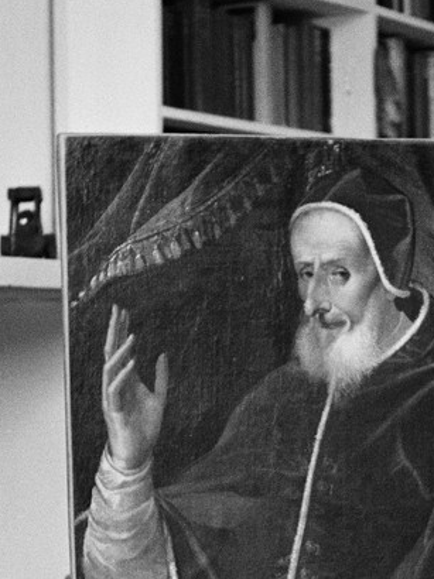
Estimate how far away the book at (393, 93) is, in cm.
436.3
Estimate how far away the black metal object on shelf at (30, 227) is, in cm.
305.7
